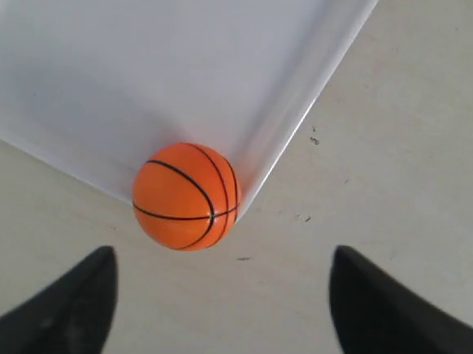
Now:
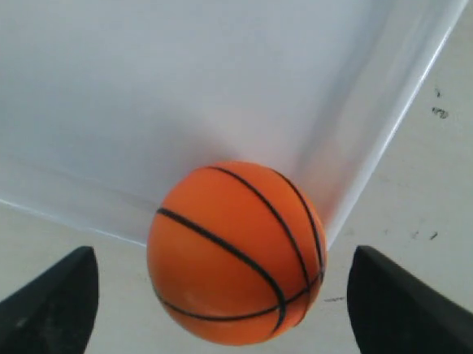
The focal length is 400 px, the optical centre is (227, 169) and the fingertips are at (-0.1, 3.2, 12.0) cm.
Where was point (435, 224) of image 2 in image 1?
[309, 212]
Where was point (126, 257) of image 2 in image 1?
[102, 209]
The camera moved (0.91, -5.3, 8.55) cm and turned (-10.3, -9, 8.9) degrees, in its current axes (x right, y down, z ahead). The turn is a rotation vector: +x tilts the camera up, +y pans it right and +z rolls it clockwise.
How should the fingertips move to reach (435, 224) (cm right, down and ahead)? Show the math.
In image 1: (309, 212)
Lens distortion: small
Without the rotation = (309, 212) rotated by (10.3, 9, -8.9) degrees = (377, 121)
Parallax in y = 121 − 224 = -103 px
Pixels from centre = 121 − 169 = -48 px
Depth = (focal length × move down − pixels from centre × move ahead) ÷ parallax = (400 × (-5.3) − (-48) × 8.55) ÷ (-103) = (-2120 − (-410.4)) ÷ (-103) = -1709.6 ÷ (-103) = 16.6 cm
Right of the camera = (x − centre x) × depth ÷ focal length = (435 − 227) × 16.6 ÷ 400 = 8.6 cm
Down from the camera = (y − centre y) × depth ÷ focal length = (224 − 169) × 16.6 ÷ 400 = 2.3 cm
From the fingertips = (right, down, depth) − fingertips = (8.6, 2.3, 16.6) − (-0.1, 3.2, 12.0) = (8.7, -0.9, 4.6) cm
Between the fingers? no
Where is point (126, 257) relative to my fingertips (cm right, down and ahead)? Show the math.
In image 1: (102, 209)
Lens distortion: small
Without the rotation = (102, 209) rotated by (10.3, 9, -8.9) degrees = (170, 150)
Parallax in y = 150 − 257 = -107 px
Pixels from centre = 150 − 169 = -19 px
Depth = (focal length × move down − pixels from centre × move ahead) ÷ parallax = (400 × (-5.3) − (-19) × 8.55) ÷ (-107) = (-2120 − (-162.45)) ÷ (-107) = -1957.55 ÷ (-107) = 18.3 cm
Right of the camera = (x − centre x) × depth ÷ focal length = (126 − 227) × 18.3 ÷ 400 = -4.6 cm
Down from the camera = (y − centre y) × depth ÷ focal length = (257 − 169) × 18.3 ÷ 400 = 4.0 cm
From the fingertips = (right, down, depth) − fingertips = (-4.6, 4.0, 18.3) − (-0.1, 3.2, 12.0) = (-4.5, 0.8, 6.3) cm
Between the fingers? no
